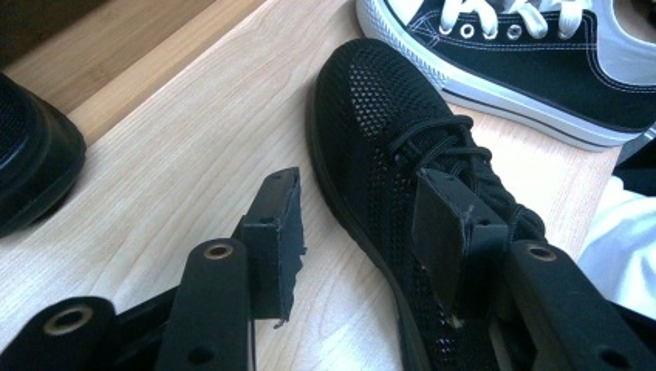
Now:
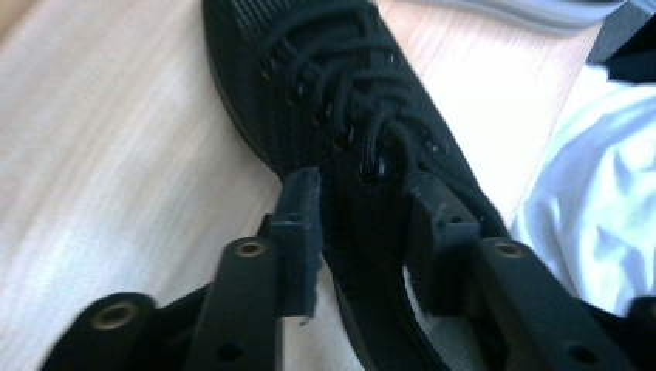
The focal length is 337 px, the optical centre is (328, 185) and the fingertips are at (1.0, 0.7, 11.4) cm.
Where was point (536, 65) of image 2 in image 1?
[571, 172]
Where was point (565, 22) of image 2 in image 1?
[594, 141]
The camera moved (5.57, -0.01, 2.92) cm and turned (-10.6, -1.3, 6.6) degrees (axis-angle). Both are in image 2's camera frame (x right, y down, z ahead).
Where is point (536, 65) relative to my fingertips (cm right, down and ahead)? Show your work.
Match in image 1: (571, 172)
Lens distortion: small
With the camera's turn undone = (571, 172) rotated by (10.6, 1.3, -6.6) degrees = (584, 78)
Shift in x = 584 - 536 = 48 px
Pixels from centre = 584 - 328 = 256 px
Depth = (focal length * move right - pixels from centre * move ahead) / shift = (337 * 5.57 - 256 * 2.92) / 48 = (1877.09 - 747.52) / 48 = 1129.57 / 48 = 23.5 cm
Right of the camera ~ 14.7 cm
Down from the camera ~ -8.5 cm
From the fingertips = (right, down, depth) - fingertips = (14.7, -8.5, 23.5) - (1.0, 0.7, 11.4) = (13.7, -9.2, 12.1) cm
Would closing now pinch that exact spot? no
